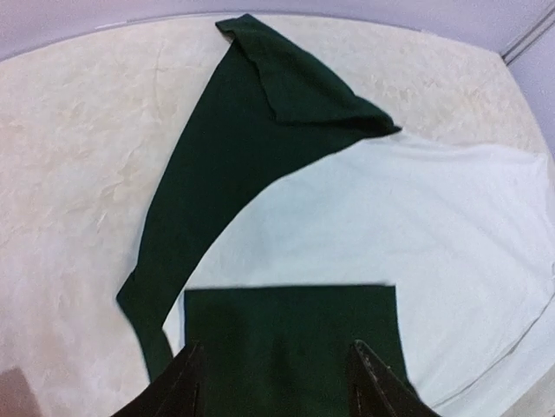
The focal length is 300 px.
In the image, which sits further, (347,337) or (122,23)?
(122,23)

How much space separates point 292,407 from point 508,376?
294mm

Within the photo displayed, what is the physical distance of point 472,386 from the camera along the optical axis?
9.44 inches

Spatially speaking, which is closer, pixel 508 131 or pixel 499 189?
pixel 499 189

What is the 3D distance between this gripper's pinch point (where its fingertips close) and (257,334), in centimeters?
13.8

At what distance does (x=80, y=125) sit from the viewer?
0.242m

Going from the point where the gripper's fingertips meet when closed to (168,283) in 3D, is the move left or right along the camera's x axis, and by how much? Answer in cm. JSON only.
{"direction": "left", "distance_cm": 8.5}

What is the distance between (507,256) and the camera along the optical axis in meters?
0.299

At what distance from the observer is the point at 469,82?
1.278ft

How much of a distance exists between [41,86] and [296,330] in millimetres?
370

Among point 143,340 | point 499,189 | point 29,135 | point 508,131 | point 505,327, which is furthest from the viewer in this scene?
point 508,131

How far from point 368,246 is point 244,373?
0.158 metres

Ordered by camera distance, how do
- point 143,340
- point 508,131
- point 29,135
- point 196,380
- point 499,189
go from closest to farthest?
point 196,380 < point 143,340 < point 29,135 < point 499,189 < point 508,131

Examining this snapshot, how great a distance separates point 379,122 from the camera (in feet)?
0.968

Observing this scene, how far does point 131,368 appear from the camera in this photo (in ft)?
0.635

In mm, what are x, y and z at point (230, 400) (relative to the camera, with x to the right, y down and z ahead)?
(-36, 156, 199)

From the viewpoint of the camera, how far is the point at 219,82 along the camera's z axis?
0.926 ft

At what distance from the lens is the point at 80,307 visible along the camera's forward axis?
0.198 meters

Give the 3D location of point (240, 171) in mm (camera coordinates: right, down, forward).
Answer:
(-31, -29, 258)

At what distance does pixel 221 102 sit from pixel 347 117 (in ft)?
0.414

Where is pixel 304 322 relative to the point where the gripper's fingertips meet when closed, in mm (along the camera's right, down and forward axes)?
(24, 45, 137)

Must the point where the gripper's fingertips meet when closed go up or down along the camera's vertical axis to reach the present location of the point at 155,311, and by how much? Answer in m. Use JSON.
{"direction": "down", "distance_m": 0.032}

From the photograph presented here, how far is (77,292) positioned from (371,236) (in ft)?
0.878

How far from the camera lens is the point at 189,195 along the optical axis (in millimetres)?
243

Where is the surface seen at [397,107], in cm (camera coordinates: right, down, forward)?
(14.9, -11.8, 32.7)

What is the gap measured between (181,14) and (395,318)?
1.398 feet

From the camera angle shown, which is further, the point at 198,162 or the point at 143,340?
the point at 198,162
